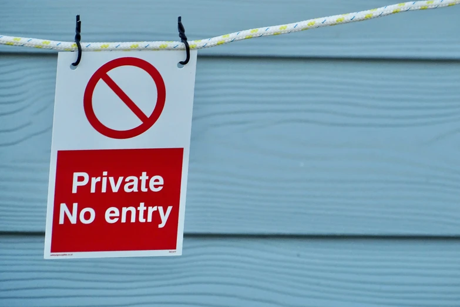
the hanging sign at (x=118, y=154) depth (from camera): 71.3 centimeters
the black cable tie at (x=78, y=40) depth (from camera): 67.7 centimeters
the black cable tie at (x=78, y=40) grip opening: 0.4 centimeters
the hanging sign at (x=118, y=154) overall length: 22.0 centimeters
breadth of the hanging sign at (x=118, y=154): 14.8 centimeters
